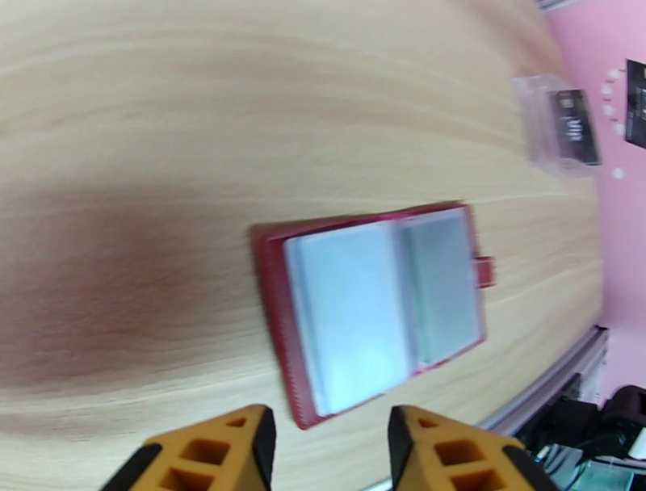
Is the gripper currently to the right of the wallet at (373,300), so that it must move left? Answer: nope
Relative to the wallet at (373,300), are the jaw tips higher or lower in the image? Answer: lower
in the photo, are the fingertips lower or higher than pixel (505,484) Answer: higher
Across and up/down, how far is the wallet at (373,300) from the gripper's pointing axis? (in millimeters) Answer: right by 23, then down by 22
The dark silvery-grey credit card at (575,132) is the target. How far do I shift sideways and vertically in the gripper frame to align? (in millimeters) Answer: right by 281, then up by 75
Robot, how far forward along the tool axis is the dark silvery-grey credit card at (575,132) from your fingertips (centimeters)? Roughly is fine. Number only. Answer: 25
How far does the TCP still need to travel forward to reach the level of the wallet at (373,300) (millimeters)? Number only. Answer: 90
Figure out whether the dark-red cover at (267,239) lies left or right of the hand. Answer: left
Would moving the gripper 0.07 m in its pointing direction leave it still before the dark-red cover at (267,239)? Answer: yep
